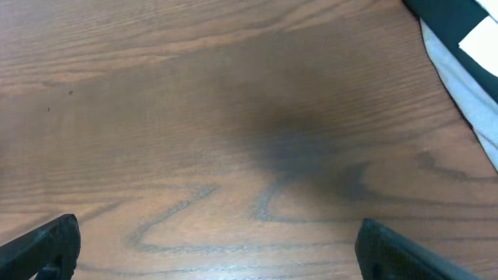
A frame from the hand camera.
Would you say the white cloth at (477, 106) is less than 400 millimeters from the gripper's fingertips? Return a boolean.
True
